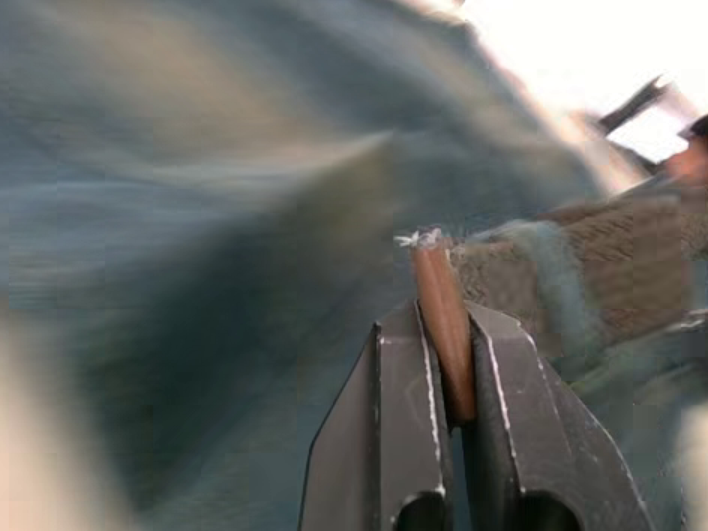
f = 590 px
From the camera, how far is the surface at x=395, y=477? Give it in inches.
2.3

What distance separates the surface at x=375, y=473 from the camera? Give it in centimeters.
6.1

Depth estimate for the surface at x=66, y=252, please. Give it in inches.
5.6

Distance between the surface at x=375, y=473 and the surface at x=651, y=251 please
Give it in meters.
0.108

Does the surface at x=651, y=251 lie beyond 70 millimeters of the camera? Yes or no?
yes

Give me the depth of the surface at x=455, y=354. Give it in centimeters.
7.7

